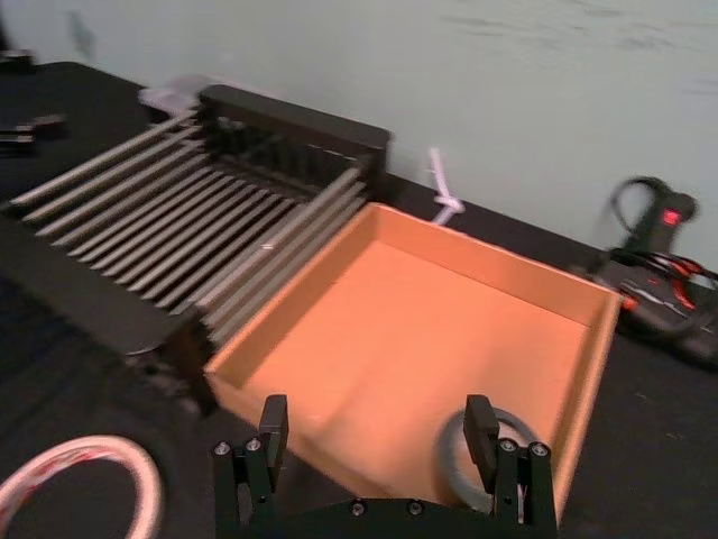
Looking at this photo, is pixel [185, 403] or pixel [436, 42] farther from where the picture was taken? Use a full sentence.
Of pixel [185, 403] and pixel [436, 42], the one sitting further away is pixel [436, 42].
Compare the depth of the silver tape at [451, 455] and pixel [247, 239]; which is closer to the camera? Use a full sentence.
Of the silver tape at [451, 455] and pixel [247, 239], the lower depth value goes to the silver tape at [451, 455].
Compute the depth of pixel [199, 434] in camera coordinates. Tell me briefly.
Pixel [199, 434] lies at roughly 10.9 inches from the camera.
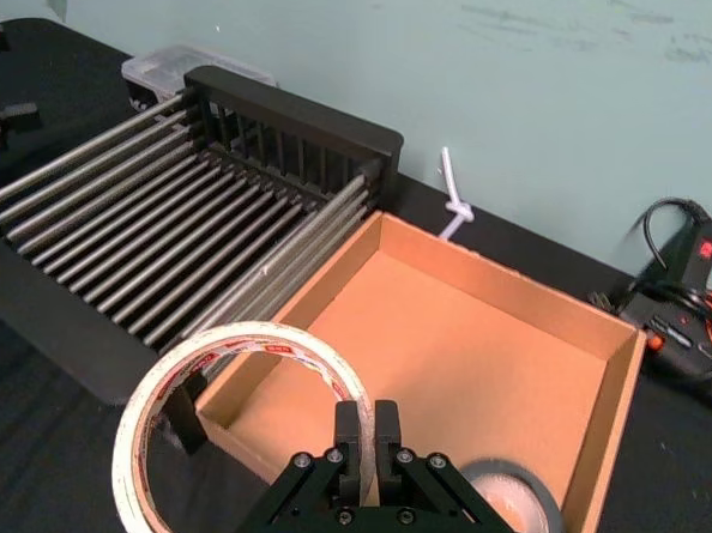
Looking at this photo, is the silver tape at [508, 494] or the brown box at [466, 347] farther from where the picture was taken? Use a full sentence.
Of the silver tape at [508, 494] and the brown box at [466, 347], the one sitting further away is the brown box.
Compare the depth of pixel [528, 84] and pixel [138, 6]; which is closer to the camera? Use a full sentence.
Of pixel [528, 84] and pixel [138, 6], the lower depth value goes to pixel [528, 84].
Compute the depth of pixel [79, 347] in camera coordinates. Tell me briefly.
Pixel [79, 347] lies at roughly 8.7 inches from the camera.
